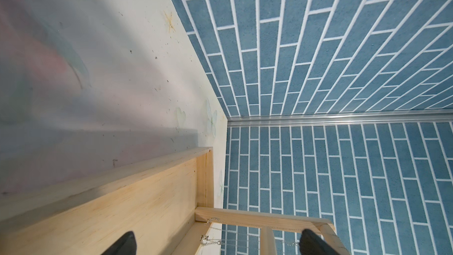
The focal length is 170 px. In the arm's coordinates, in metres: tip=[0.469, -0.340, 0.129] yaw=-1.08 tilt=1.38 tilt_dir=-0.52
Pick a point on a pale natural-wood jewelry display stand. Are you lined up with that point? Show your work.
Pale natural-wood jewelry display stand: pixel (23, 245)
Spot straight below the gripper: (77, 217)
Offset right in the picture ≈ -0.028 m
Offset up in the picture ≈ -0.004 m
Picture right, in the arm's axes = (cos(yaw), sin(yaw)) = (cos(-1.08), sin(-1.08)) = (0.471, -0.882)
Picture up, in the arm's axes = (-sin(yaw), cos(yaw)) = (0.882, 0.471)
Move = offset right × picture right + offset up × picture up = -0.028 × (0.471, -0.882) + (-0.004) × (0.882, 0.471) = (-0.017, 0.023) m
Target = tip + move = (0.469, -0.340) + (-0.017, 0.023) = (0.452, -0.317) m
Length of the move = √((-0.017)² + 0.023²) = 0.029 m
Lined up (within 0.02 m)? 0.029 ≥ 0.02, so no
